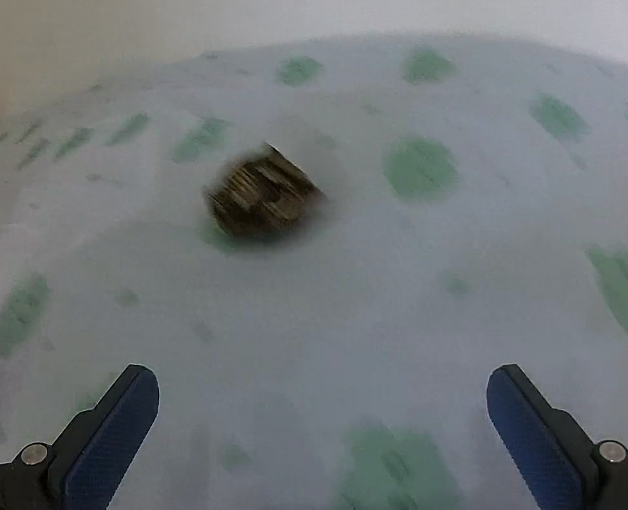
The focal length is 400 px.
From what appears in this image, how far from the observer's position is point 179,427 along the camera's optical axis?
15.2 centimetres

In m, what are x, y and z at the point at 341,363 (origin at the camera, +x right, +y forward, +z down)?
(0.012, 0.161, 0.045)

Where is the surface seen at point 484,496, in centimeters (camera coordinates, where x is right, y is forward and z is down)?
(6.0, 11.2, 8.6)

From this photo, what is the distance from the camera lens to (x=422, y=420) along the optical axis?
0.452 feet

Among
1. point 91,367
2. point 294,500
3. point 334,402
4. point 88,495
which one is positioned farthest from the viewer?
point 91,367

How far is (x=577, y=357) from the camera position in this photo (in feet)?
0.450

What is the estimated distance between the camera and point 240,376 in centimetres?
16.5

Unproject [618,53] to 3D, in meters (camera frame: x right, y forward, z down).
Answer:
(0.336, 0.300, -0.224)

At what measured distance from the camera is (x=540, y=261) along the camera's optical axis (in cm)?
17.4

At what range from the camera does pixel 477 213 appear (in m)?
0.203

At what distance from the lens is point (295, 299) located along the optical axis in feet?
0.616

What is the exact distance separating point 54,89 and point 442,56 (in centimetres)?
63.4

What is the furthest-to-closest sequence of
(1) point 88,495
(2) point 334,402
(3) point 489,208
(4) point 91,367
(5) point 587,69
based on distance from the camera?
(5) point 587,69 > (3) point 489,208 > (4) point 91,367 > (2) point 334,402 > (1) point 88,495

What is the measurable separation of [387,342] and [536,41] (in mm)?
379

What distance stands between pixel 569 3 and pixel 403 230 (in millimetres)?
340

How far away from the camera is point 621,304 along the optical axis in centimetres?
14.6

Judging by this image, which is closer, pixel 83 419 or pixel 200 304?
pixel 83 419

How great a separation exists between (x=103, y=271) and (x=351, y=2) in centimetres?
36.2

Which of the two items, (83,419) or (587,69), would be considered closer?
(83,419)

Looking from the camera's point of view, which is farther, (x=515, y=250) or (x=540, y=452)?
(x=515, y=250)

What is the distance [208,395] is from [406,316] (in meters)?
0.093

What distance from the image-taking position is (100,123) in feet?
1.336

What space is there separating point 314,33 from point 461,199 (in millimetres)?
311
